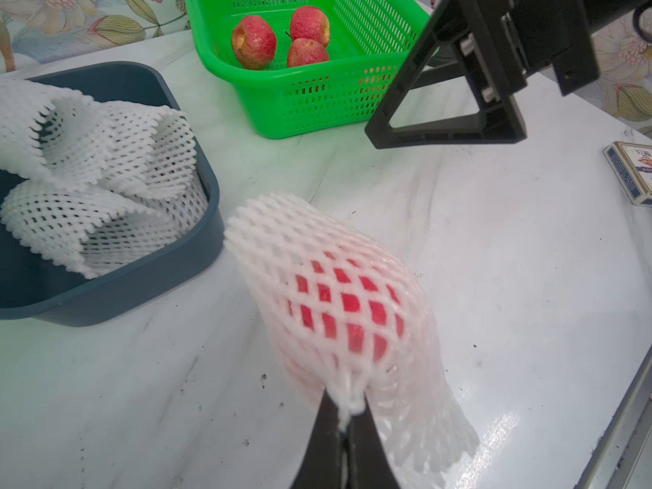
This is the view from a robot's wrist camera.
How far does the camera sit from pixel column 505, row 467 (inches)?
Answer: 7.5 inches
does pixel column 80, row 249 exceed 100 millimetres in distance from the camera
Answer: yes
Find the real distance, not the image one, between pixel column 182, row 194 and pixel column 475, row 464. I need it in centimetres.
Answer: 29.3 centimetres
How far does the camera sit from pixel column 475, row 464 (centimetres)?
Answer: 19.2 centimetres
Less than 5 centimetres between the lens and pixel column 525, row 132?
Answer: no
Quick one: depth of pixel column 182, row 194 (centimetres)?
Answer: 23.1 centimetres
